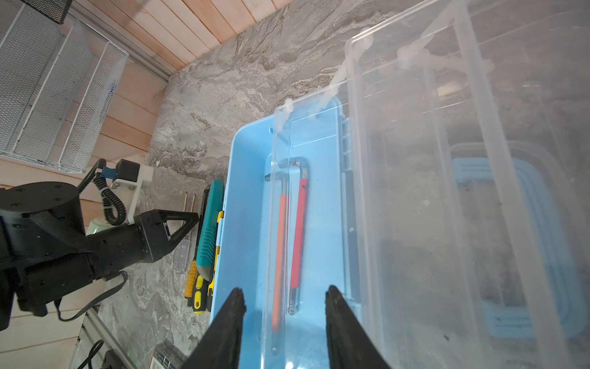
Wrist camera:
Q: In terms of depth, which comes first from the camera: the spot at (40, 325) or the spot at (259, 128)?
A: the spot at (259, 128)
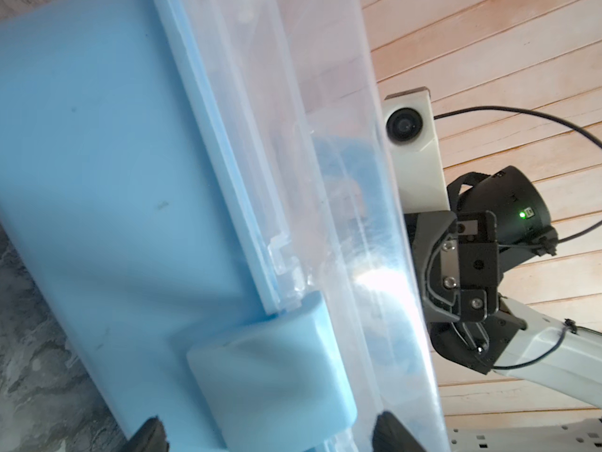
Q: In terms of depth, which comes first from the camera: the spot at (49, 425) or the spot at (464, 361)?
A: the spot at (49, 425)
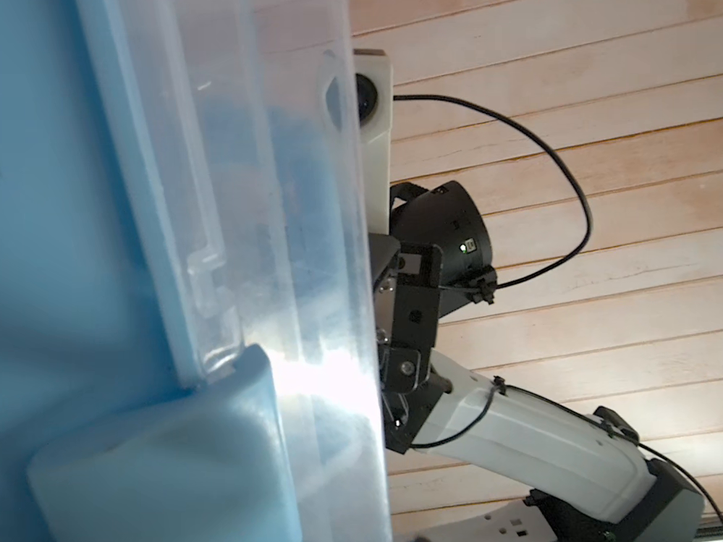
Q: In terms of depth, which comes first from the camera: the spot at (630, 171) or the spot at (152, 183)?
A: the spot at (152, 183)
